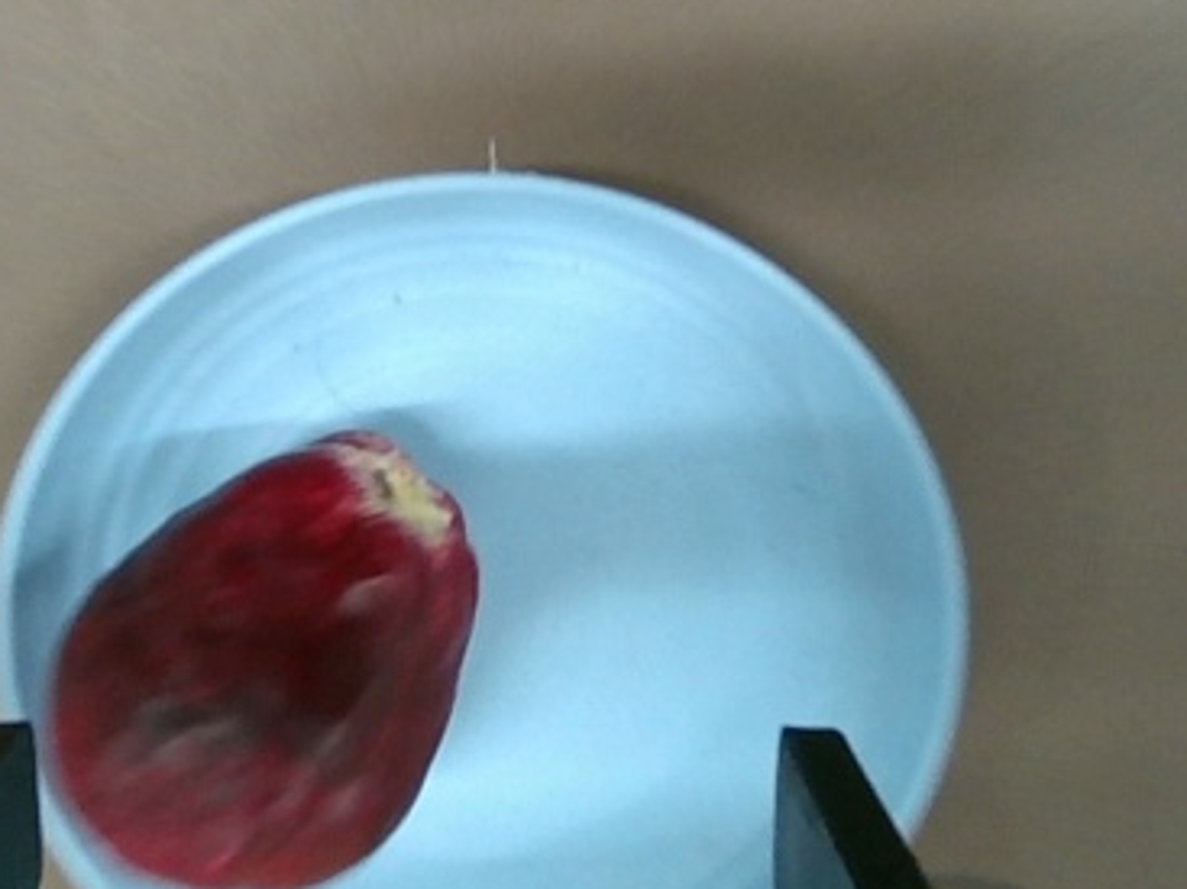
1. Which side edge, left or right, would the dark red apple leave the frame through if it took the longest horizontal path out?
Right.
2. Is there more horizontal room between the dark red apple and the right edge of the photo than between it and the left edge?
Yes.
